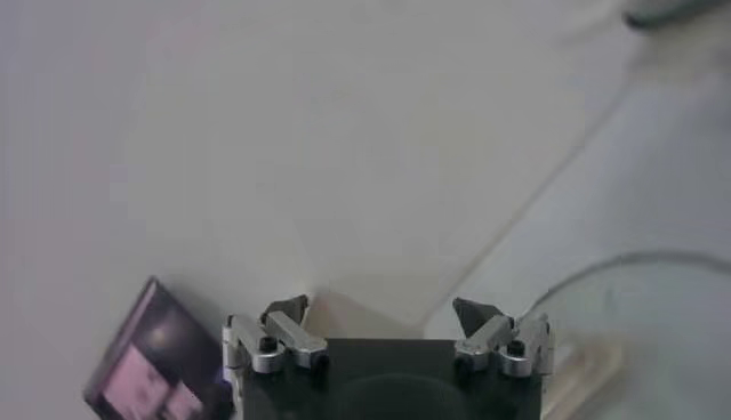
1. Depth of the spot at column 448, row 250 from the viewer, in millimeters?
614 mm
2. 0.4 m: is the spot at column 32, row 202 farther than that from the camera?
Yes
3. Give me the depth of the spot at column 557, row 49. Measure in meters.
0.515 m
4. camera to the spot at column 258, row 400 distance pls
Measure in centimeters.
12.9 cm
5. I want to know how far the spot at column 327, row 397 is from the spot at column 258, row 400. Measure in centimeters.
2.4 cm
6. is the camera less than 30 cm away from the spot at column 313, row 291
No
